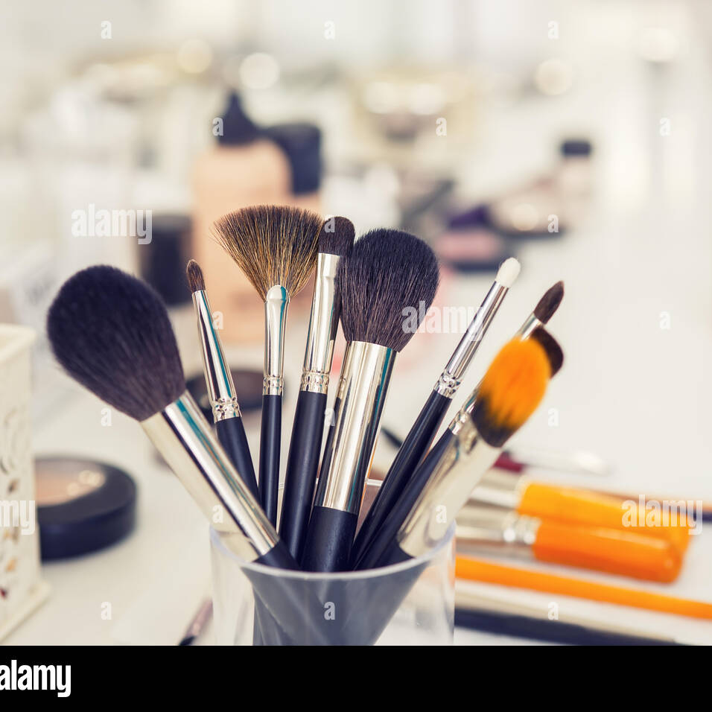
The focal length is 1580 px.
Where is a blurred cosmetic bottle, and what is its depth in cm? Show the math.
Position in the image: (226, 194)
Edges: (229, 343), (239, 99)
Size in pixels = √((239 - 229)² + (343 - 99)²) = 244 px
Real size ≈ 12.8 cm
Depth = focal length × real size / size in pixels = 1580 × 12.8 / 244 = 82.9 cm
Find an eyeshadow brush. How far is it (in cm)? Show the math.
Position in the image: (313, 386)
Edges: (293, 554), (339, 217)
Size in pixels = √((339 - 293)² + (554 - 217)²) = 340 px
Real size ≈ 10.1 cm
Depth = focal length × real size / size in pixels = 1580 × 10.1 / 340 = 46.9 cm
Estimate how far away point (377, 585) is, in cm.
44.8
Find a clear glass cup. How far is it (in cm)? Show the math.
Position in the image: (334, 602)
Edges: (214, 605), (454, 601)
Size in pixels = √((454 - 214)² + (605 - 601)²) = 240 px
Real size ≈ 6.9 cm
Depth = focal length × real size / size in pixels = 1580 × 6.9 / 240 = 45.4 cm
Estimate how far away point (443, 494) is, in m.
0.444
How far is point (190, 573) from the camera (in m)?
0.598
